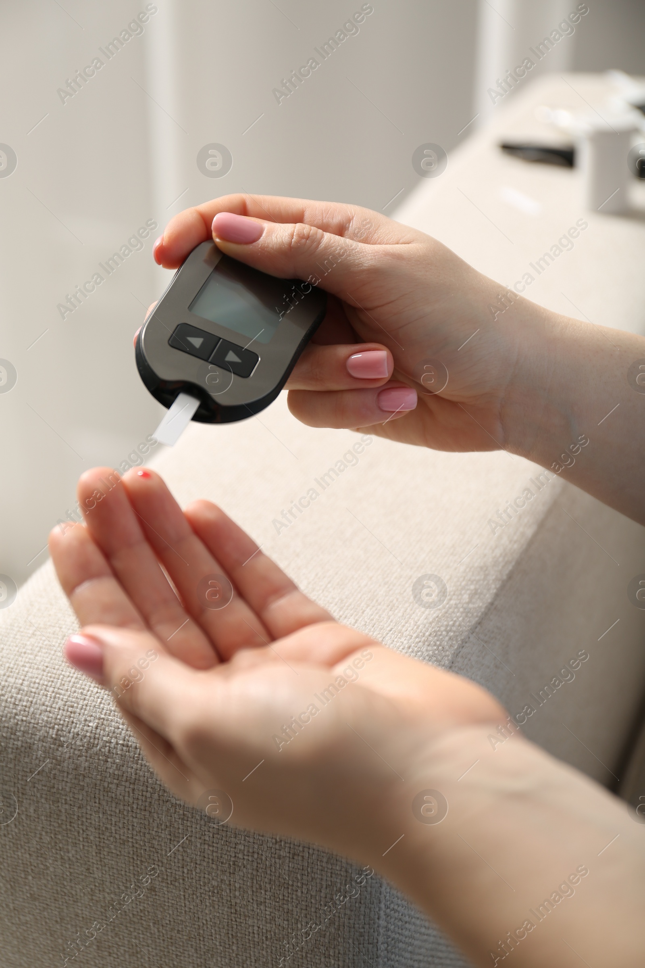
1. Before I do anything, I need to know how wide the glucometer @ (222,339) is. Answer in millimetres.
around 53 millimetres
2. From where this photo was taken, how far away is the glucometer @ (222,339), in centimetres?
around 39.4 centimetres
